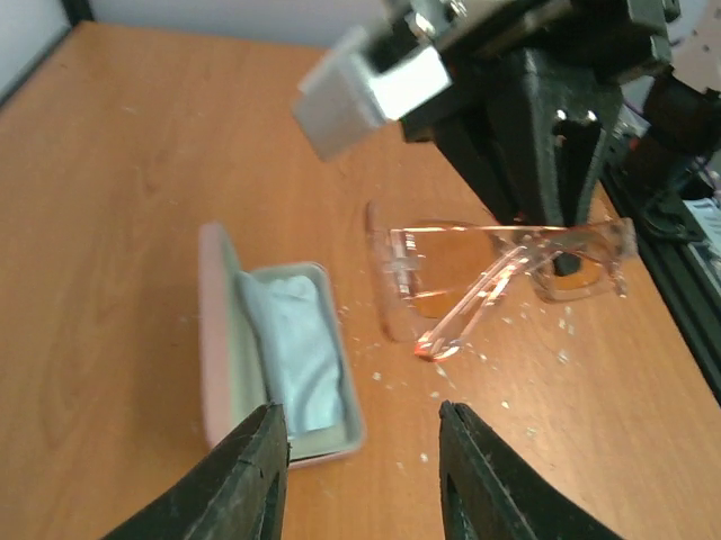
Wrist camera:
How far from the camera would you say the spot at pixel [464, 96] is (centimetres)? Roughly is fine. Number only.
17
Do you think the spot at pixel [550, 199] or the spot at pixel [50, 482] is closer to the camera?
spot at pixel [550, 199]
If you measured straight from the spot at pixel [550, 199] to the spot at pixel [50, 482] with a ruler, what would you get (centimetres)? Roughly is fine. Number only.
33
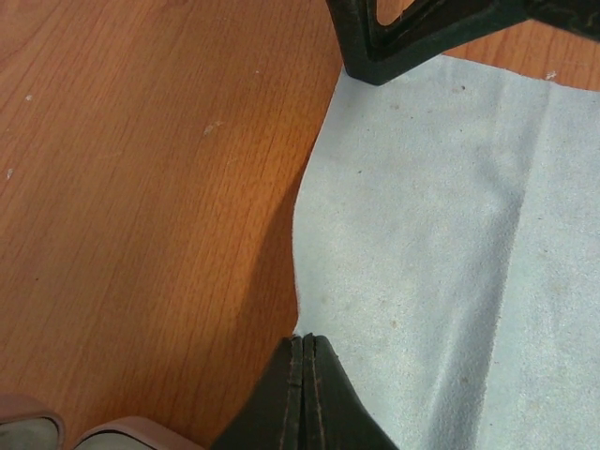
How far from the camera would you say the spot at pixel [571, 346] is (centimetres)? Roughly is fine. Number only.
11
Do you think the spot at pixel [79, 169] or the spot at pixel [108, 419] is closer to the camera?
spot at pixel [108, 419]
If you measured straight from the spot at pixel [108, 46] to the spot at pixel [379, 257] with a ruler, what would you get (centimetres)? Roughly is fine. Number only.
15
